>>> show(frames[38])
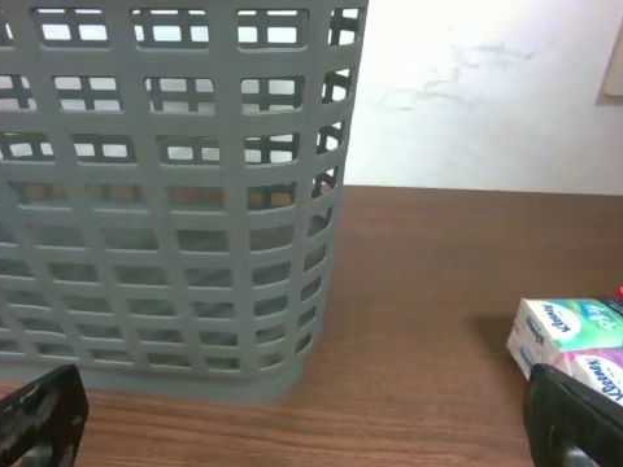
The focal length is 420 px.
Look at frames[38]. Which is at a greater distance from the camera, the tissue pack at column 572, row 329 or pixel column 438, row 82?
pixel column 438, row 82
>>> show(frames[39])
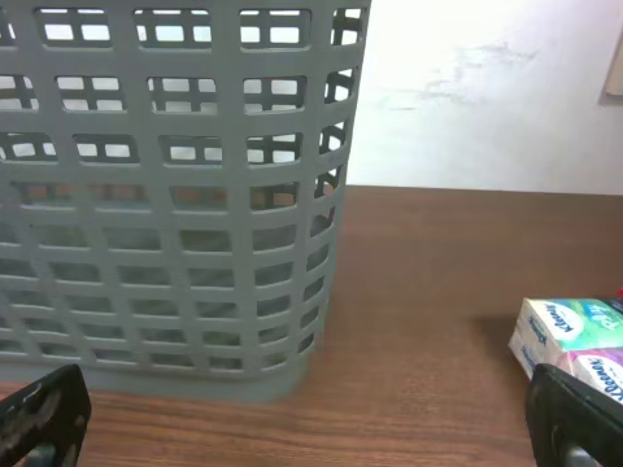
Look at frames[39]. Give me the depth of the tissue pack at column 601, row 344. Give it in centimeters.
26.2 centimeters
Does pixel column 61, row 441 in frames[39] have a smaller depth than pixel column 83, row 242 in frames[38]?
yes
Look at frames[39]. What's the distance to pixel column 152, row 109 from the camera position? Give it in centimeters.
16.3 centimeters
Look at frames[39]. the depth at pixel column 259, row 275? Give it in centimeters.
21.6 centimeters
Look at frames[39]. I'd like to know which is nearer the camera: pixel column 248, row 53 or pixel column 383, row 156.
pixel column 248, row 53
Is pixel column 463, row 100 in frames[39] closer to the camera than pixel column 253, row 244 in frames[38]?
no
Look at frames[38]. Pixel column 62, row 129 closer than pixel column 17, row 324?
yes
